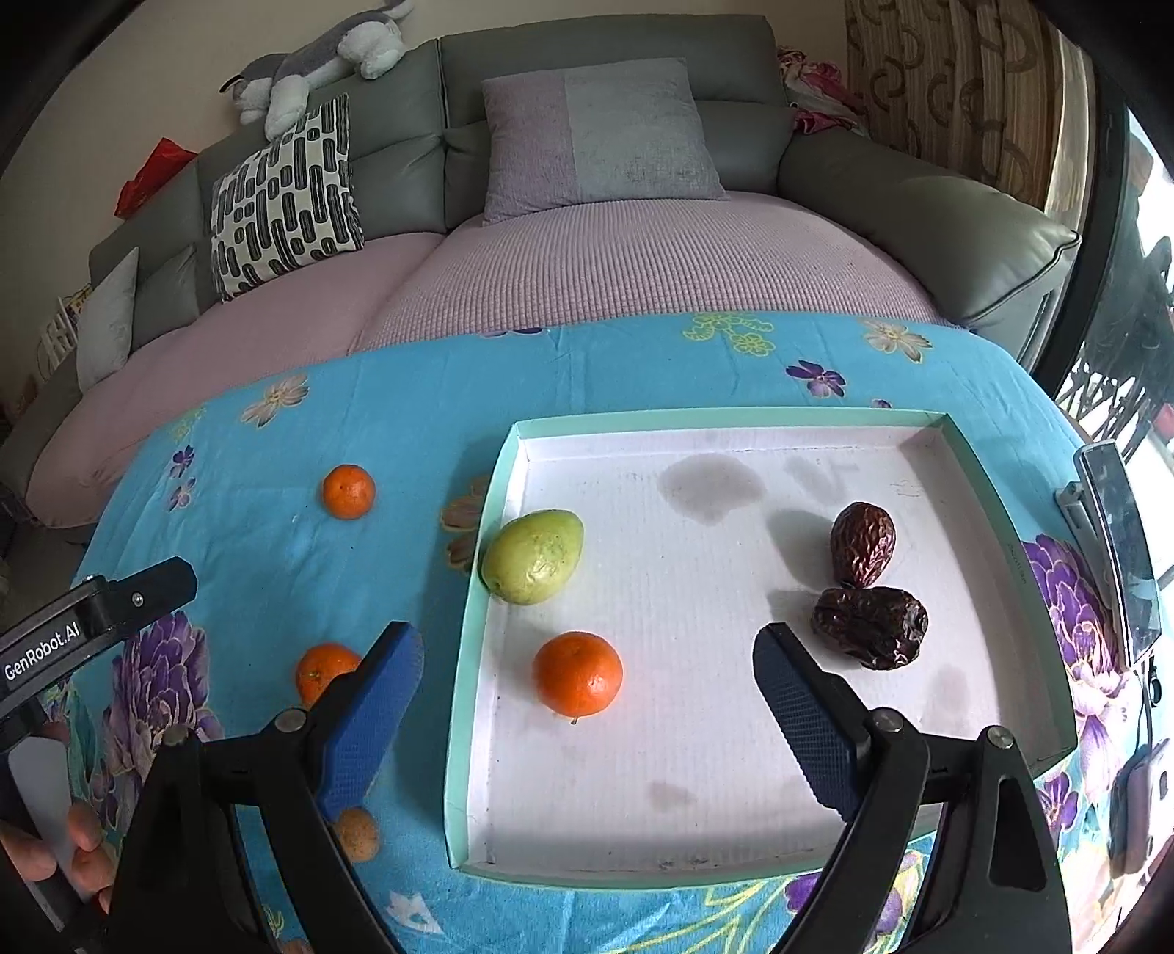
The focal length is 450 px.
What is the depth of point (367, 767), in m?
0.07
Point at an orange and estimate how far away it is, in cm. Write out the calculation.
Position in the image: (577, 667)
Opposite edges: (535, 686), (620, 661)
Span in pixels = √((620 - 535)² + (686 - 661)²) = 89 px
Real span ≈ 3.4 cm
Depth = focal length × real span / span in pixels = 450 × 3.4 / 89 = 17.2 cm
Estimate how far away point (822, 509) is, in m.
0.23
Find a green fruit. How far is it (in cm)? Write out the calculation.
Position in the image: (532, 558)
Opposite edges: (504, 600), (563, 510)
Span in pixels = √((563 - 504)² + (600 - 510)²) = 108 px
Real span ≈ 4.8 cm
Depth = focal length × real span / span in pixels = 450 × 4.8 / 108 = 20.0 cm
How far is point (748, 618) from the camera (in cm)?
19.4
